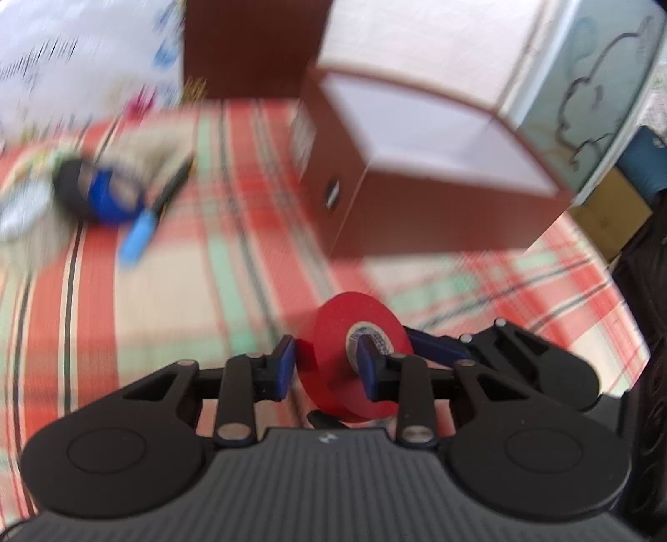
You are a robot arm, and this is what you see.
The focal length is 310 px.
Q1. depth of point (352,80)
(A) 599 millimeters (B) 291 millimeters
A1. (B)

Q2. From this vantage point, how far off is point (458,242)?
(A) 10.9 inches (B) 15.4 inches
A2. (A)

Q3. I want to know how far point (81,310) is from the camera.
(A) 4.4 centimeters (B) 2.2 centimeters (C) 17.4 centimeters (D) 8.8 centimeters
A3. (C)

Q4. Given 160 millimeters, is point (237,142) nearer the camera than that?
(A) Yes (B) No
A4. (B)

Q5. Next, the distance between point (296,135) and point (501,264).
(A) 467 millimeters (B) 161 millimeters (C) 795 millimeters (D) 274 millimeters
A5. (D)

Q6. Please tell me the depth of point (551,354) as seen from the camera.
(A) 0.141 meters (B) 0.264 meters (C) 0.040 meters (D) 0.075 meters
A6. (A)

